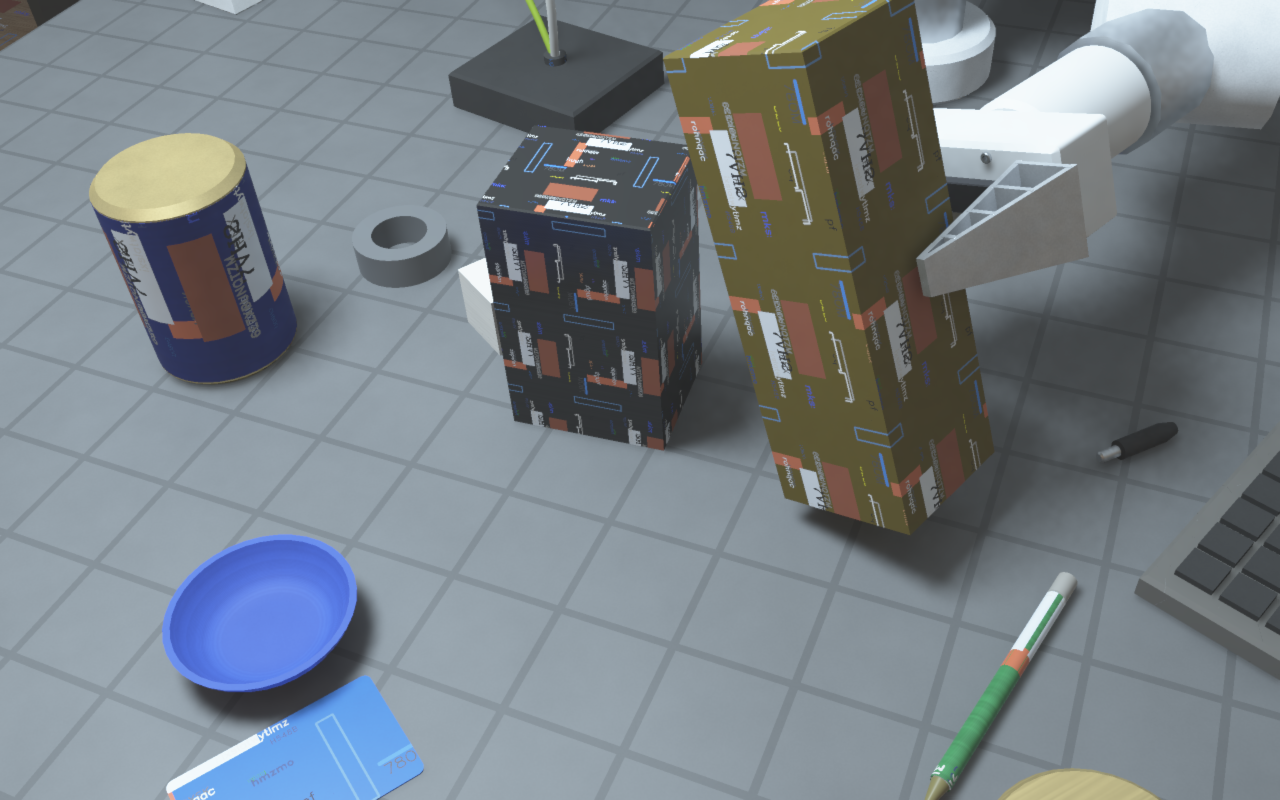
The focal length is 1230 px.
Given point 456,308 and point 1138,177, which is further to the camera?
point 1138,177

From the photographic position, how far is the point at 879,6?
0.43 meters

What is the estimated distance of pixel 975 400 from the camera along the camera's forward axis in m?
0.52

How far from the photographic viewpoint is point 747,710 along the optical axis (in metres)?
0.48

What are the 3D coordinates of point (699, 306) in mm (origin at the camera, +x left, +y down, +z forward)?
(-29, -46, 607)

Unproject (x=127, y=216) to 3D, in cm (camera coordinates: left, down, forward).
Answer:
(23.7, -8.5, 57.0)

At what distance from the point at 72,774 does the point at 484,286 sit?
0.29 meters

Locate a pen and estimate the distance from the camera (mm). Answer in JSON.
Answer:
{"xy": [1000, 687], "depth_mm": 477}

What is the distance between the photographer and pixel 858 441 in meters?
0.49

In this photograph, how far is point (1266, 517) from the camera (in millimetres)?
520

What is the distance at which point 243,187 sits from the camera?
1.950 ft

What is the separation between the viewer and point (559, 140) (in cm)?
55.5

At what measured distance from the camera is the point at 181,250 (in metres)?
0.58

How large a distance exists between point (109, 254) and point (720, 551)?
428 mm

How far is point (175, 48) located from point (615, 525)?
0.59 m

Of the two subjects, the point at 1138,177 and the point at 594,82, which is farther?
the point at 594,82

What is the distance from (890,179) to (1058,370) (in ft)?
0.70

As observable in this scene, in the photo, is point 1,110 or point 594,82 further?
point 1,110
